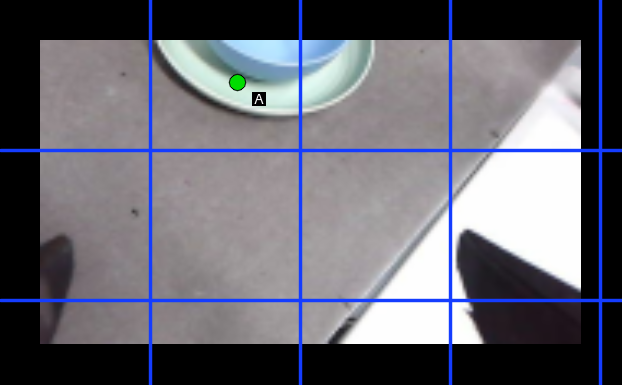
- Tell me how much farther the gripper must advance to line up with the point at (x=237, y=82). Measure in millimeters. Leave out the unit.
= 321
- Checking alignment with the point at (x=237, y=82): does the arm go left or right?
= left
